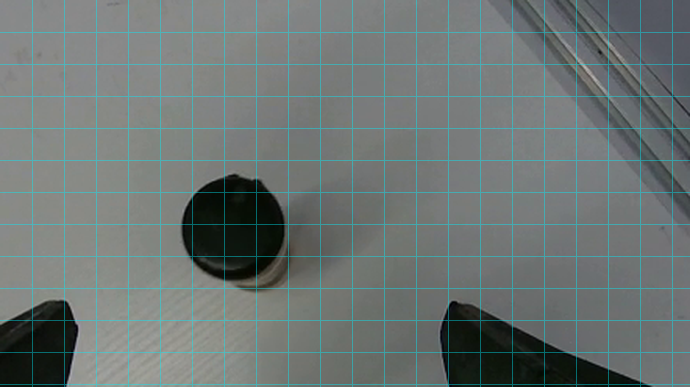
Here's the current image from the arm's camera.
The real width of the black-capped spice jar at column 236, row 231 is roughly 4 centimetres.
